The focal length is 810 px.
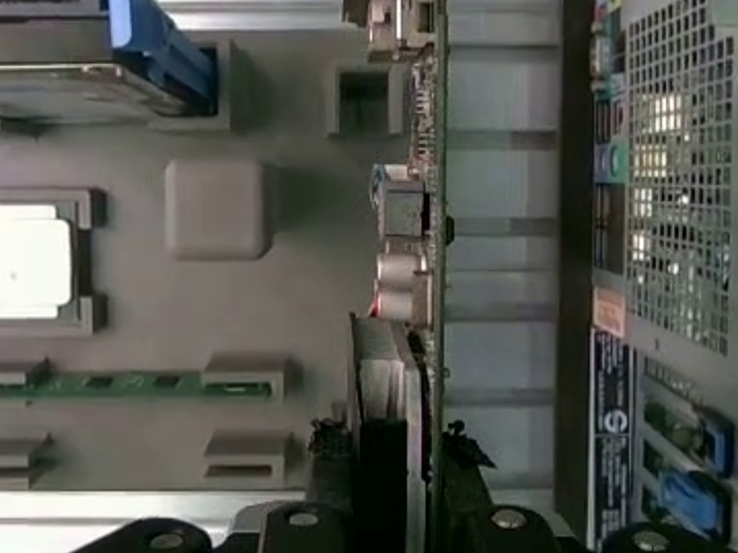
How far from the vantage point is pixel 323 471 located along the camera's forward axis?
0.136 metres

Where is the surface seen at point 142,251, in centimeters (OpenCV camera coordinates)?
(-10.3, -1.2, 36.8)

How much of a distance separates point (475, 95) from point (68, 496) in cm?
26.8

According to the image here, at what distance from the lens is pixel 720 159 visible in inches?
9.45

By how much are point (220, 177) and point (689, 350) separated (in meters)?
0.160

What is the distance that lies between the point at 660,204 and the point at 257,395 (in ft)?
0.595

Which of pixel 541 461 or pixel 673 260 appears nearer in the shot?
pixel 673 260

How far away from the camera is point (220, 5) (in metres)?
0.361

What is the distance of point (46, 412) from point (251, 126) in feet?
0.530

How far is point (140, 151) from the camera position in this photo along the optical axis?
361mm

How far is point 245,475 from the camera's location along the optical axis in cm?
36.1

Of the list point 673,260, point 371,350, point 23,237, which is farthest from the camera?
point 23,237

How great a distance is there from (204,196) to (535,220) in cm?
19.4

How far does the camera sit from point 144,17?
209mm

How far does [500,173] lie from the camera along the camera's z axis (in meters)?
0.373

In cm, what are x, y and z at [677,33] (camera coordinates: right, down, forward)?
(10.4, -8.2, 26.8)

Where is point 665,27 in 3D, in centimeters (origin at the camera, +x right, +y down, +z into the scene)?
(10.4, -8.7, 27.9)

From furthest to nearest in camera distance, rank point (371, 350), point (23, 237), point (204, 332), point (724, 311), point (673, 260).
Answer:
1. point (204, 332)
2. point (23, 237)
3. point (673, 260)
4. point (724, 311)
5. point (371, 350)

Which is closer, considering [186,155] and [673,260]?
[673,260]

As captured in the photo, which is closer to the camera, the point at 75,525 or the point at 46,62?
the point at 46,62

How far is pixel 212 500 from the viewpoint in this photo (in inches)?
15.35

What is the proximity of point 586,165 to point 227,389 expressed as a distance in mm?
186

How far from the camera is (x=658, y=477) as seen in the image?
345mm
